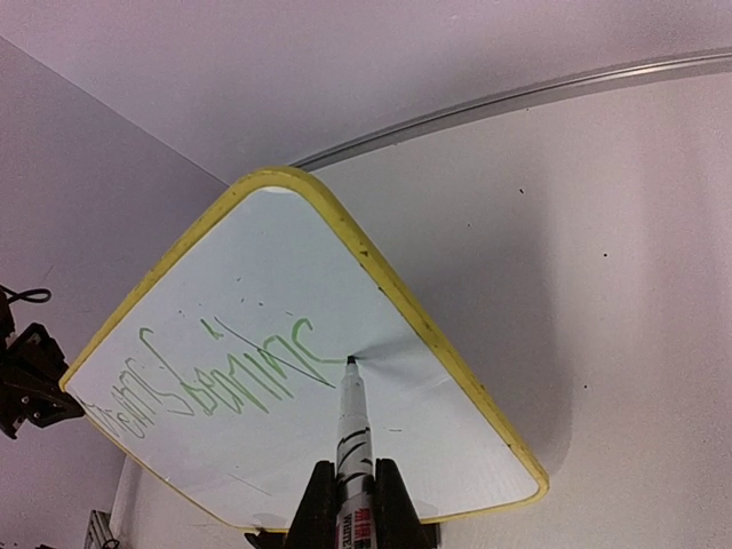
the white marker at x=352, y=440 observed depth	0.097m
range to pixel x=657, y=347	0.180m
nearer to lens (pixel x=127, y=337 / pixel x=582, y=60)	pixel x=127, y=337
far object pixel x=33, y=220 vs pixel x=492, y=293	pixel x=33, y=220
